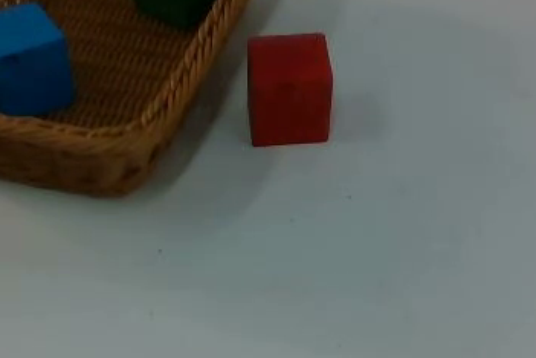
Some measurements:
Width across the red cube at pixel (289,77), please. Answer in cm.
Approximately 5 centimeters.
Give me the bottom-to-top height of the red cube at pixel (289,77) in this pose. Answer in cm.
Approximately 5 centimeters.
